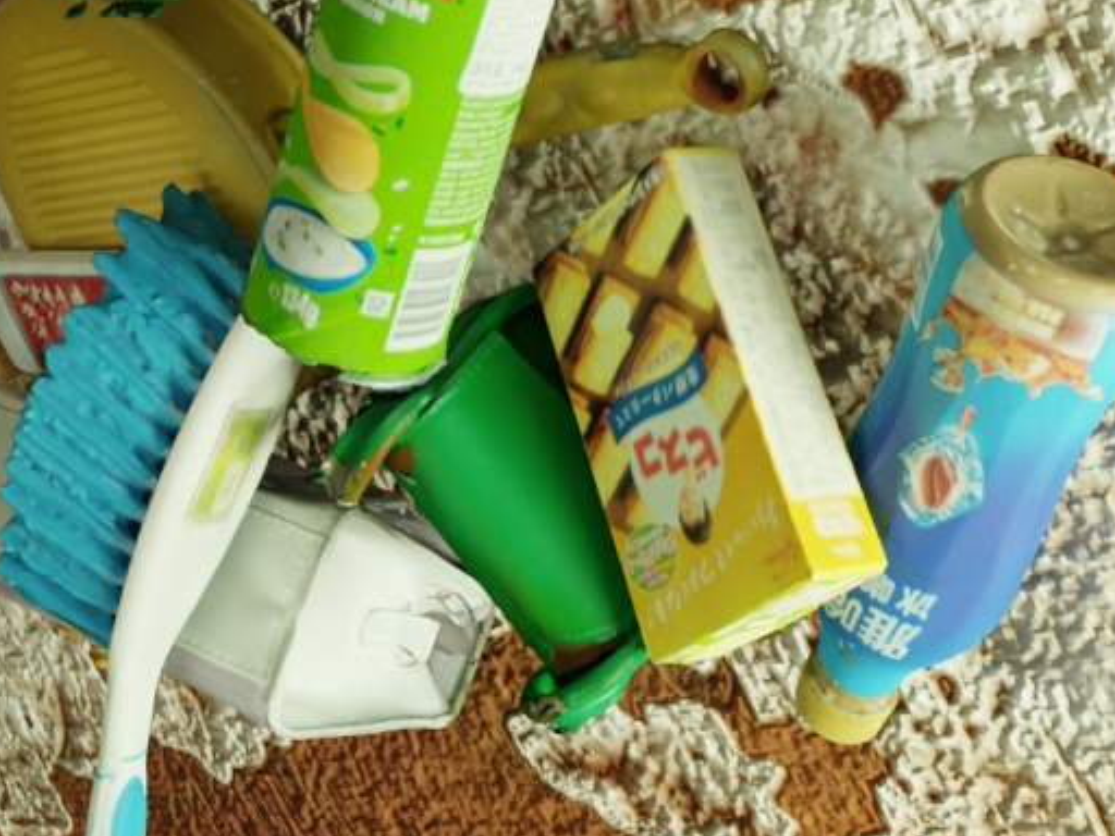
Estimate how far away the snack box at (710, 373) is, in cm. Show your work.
Edge pixels: (619, 190), (779, 630)
True size ≈ 14.6 cm
Size in pixels = √((779 - 619)² + (630 - 190)²) = 468 px
Focal length ≈ 2000 px
Distance = focal length × true size / size in pixels = 2000 × 14.6 / 468 = 62.4 cm
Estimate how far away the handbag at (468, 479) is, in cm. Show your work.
Edge pixels: (459, 314), (587, 721)
True size ≈ 14.4 cm
Size in pixels = √((587 - 459)² + (721 - 314)²) = 427 px
Distance = focal length × true size / size in pixels = 2000 × 14.4 / 427 = 67.4 cm
